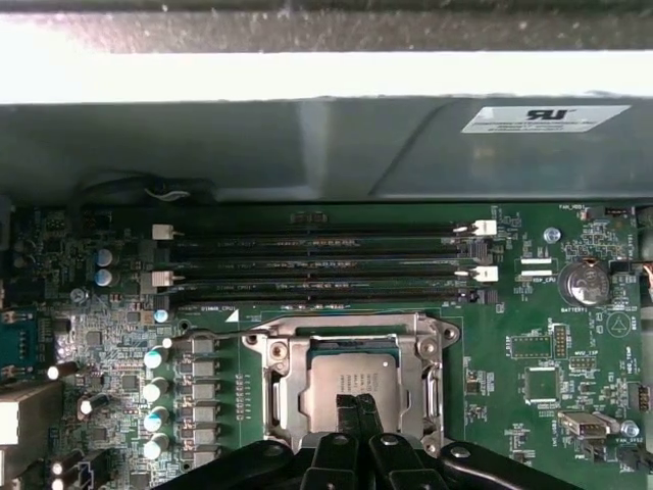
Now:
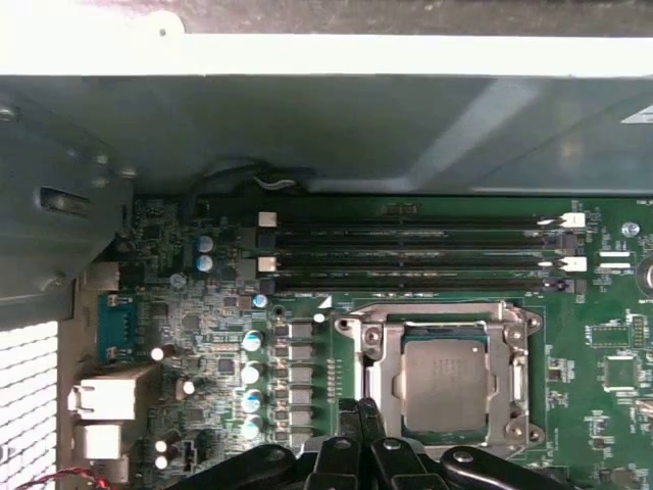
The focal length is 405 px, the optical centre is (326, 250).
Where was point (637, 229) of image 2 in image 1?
[558, 235]
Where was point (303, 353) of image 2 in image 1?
[206, 369]
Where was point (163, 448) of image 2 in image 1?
[59, 471]
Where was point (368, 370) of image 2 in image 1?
[275, 386]
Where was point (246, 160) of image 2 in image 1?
[120, 173]
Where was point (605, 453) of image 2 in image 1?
hidden
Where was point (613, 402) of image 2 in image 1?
[535, 415]
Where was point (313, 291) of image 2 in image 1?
[220, 304]
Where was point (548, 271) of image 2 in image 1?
[464, 280]
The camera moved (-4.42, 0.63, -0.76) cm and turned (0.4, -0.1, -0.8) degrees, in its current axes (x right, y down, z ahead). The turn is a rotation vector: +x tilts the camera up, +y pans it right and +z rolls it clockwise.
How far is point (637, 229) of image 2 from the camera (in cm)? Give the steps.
In image 1: (558, 235)
Lens distortion: small
With the camera's turn undone = (558, 235) rotated by (-0.4, 0.1, 0.8) degrees = (559, 241)
Shift in x = 559 - 637 = -78 px
Pixels from centre = 559 - 326 = 233 px
Depth = (focal length * move right - pixels from centre * move ahead) / shift = (405 * (-4.42) - 233 * (-0.76)) / (-78) = (-1790.1 - (-177.08)) / (-78) = -1613.02 / (-78) = 20.7 cm
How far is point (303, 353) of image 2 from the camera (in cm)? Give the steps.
In image 1: (206, 369)
Lens distortion: small
With the camera's turn undone = (206, 369) rotated by (-0.4, 0.1, 0.8) degrees = (205, 370)
Shift in x = 205 - 303 = -98 px
Pixels from centre = 205 - 326 = -121 px
Depth = (focal length * move right - pixels from centre * move ahead) / shift = (405 * (-4.42) - (-121) * (-0.76)) / (-98) = (-1790.1 - 91.96) / (-98) = -1882.06 / (-98) = 19.2 cm
